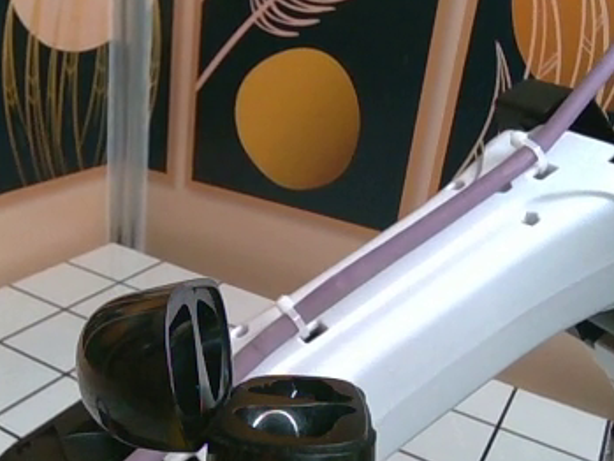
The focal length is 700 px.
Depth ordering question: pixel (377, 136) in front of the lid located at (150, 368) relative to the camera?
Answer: no
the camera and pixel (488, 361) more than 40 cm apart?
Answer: no
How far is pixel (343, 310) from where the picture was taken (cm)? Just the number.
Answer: 21.9
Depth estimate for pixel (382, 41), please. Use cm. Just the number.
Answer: 83.1
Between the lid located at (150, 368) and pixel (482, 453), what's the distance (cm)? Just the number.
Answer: 64.9
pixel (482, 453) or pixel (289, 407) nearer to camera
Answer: pixel (289, 407)
